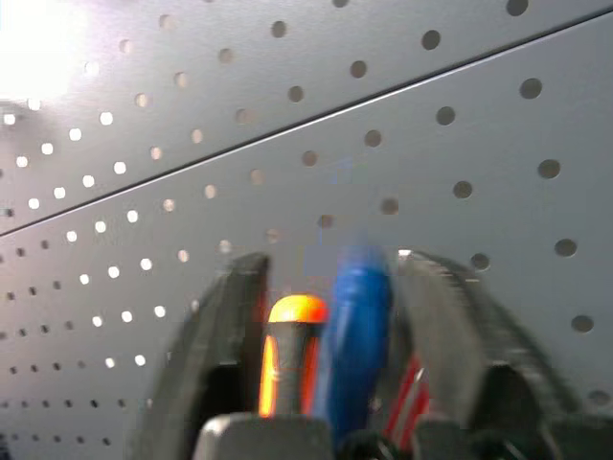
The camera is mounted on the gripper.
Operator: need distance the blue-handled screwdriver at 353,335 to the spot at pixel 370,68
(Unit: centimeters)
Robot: 8.8 cm
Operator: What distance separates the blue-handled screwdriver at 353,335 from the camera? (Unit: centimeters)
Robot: 11.2 cm
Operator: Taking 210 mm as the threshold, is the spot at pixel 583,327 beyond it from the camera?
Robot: No
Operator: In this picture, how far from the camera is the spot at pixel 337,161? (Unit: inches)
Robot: 5.4 in
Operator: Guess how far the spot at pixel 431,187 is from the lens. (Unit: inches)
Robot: 4.9 in
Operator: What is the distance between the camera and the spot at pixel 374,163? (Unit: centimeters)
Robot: 13.1 cm
